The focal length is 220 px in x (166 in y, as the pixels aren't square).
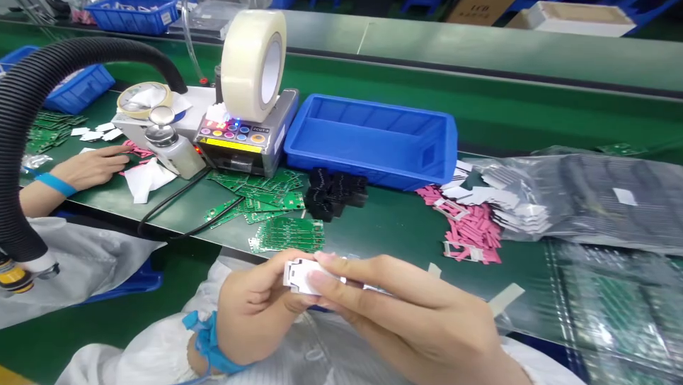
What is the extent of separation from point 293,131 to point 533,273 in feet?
1.439

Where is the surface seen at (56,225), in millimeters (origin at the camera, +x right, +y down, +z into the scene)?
(-451, 79, 225)

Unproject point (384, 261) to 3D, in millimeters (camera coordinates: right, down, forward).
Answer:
(22, 54, 155)

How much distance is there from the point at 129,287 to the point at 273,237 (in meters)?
0.891

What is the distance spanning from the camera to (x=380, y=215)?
411 millimetres

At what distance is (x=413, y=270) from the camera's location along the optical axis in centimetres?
15.6

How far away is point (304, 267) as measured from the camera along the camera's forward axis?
0.156 meters

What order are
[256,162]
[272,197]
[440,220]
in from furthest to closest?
[440,220] → [272,197] → [256,162]

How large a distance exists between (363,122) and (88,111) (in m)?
0.621

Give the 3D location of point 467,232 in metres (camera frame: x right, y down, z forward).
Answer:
(0.174, 0.078, 0.436)

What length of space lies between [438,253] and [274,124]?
0.344 metres

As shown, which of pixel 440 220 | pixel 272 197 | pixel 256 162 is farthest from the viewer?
pixel 440 220

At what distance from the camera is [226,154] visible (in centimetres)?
28.0

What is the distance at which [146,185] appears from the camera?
28.7 cm

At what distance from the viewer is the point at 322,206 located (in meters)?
0.358

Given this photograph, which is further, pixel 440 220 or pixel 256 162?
pixel 440 220

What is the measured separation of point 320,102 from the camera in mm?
418

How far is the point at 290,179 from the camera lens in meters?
0.380

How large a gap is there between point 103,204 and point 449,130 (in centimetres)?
60.3

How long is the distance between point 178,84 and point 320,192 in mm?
326

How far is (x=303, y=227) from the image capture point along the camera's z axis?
34.3 cm
